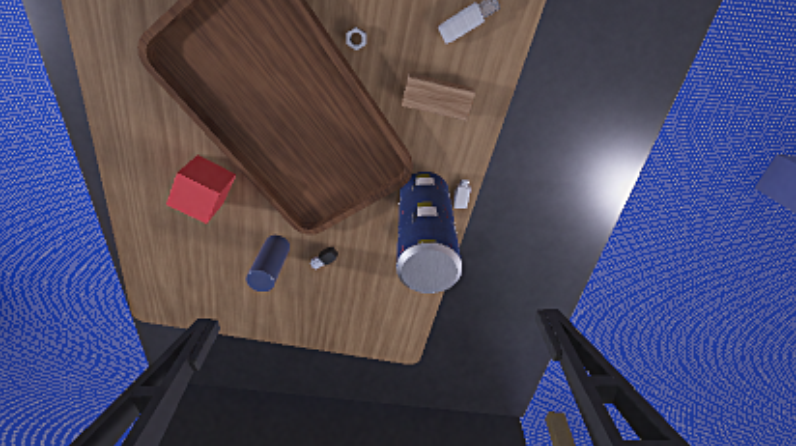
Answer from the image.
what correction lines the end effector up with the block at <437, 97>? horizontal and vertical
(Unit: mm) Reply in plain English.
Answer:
Slide 46 mm to the right and 10 mm up.
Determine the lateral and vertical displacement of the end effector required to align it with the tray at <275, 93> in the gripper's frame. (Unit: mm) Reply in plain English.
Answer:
Translate 107 mm to the left and 8 mm up.
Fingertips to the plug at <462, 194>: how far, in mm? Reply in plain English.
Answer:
302 mm from the fingertips.
